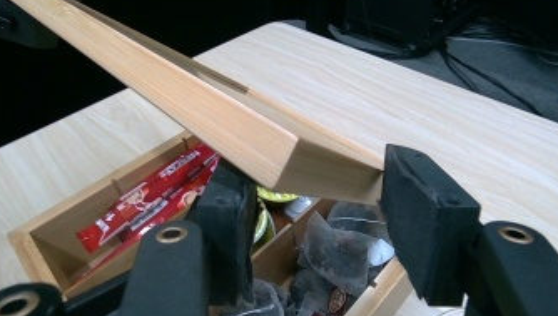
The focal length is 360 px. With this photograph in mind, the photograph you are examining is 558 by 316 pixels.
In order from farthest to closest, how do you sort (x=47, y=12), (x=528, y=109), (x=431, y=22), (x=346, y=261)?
(x=431, y=22) > (x=528, y=109) > (x=346, y=261) > (x=47, y=12)

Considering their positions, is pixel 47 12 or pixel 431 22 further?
pixel 431 22

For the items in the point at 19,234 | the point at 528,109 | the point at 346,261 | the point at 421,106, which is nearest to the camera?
the point at 346,261

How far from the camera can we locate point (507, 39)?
1.851 meters

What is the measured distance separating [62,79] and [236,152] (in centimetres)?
91.6

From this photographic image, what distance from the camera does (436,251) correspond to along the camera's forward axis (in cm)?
7.2

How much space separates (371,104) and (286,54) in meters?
0.186

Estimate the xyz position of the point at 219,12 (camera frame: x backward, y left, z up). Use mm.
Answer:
(-1184, 194, 478)

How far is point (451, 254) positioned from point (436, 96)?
46.4 cm

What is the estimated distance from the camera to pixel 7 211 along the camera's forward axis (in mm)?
387

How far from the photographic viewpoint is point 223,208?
0.071 m

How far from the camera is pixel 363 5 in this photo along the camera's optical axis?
1.740 metres

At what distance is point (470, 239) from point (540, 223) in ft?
1.105

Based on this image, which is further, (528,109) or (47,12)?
(528,109)

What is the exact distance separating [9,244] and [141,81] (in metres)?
0.356

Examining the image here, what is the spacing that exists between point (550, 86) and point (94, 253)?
1871 mm

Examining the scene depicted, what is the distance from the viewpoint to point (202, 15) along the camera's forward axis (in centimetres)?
113.7

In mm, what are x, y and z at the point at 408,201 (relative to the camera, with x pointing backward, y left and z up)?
(-82, -30, -10)

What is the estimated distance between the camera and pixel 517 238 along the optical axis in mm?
64

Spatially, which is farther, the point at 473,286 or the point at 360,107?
the point at 360,107

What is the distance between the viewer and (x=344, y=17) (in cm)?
182.5

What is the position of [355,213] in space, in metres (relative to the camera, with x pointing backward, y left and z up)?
(-0.266, -0.056, -0.040)

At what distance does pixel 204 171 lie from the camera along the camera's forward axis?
30.0 centimetres
